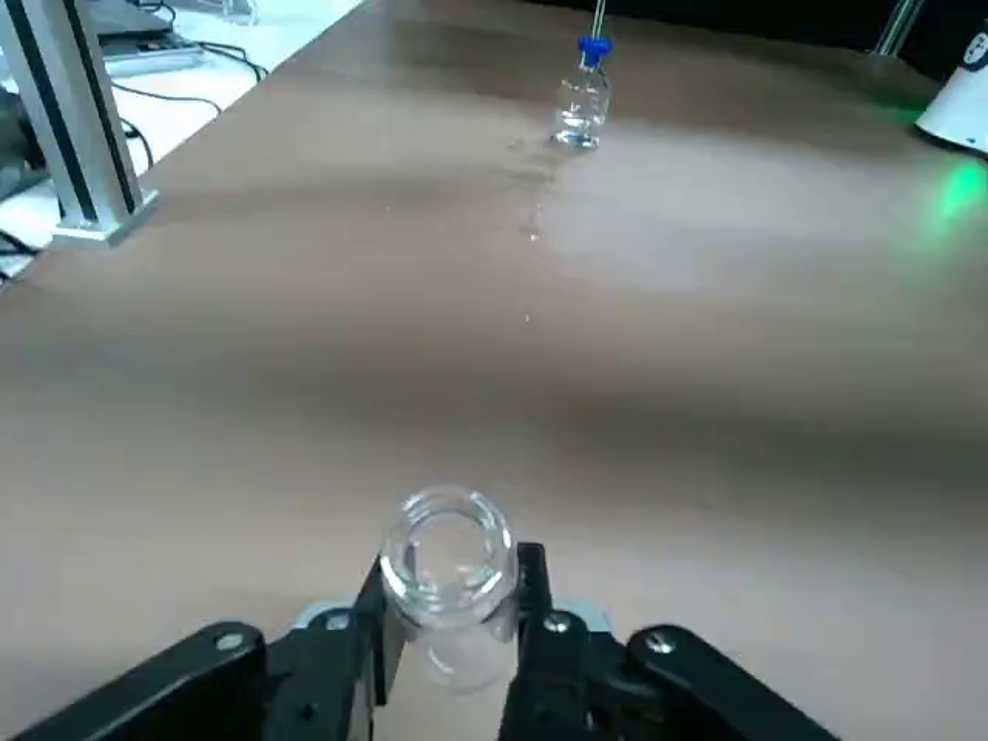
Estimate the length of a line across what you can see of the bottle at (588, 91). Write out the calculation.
True span ≈ 5.4 cm
Edge pixels: (561, 89), (609, 94)
Span in the image = √((609 − 561)² + (94 − 89)²) = 48 px
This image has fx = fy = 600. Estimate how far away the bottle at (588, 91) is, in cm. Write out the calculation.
Depth = focal length × true span ÷ span in the image = 600 × 5.4 ÷ 48 = 67.5 cm
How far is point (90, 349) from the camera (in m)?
0.350
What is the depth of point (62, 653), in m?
0.224
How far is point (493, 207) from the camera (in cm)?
54.9
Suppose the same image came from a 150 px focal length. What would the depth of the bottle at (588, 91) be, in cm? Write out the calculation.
Depth = focal length × true span ÷ span in the image = 150 × 5.4 ÷ 48 = 16.9 cm
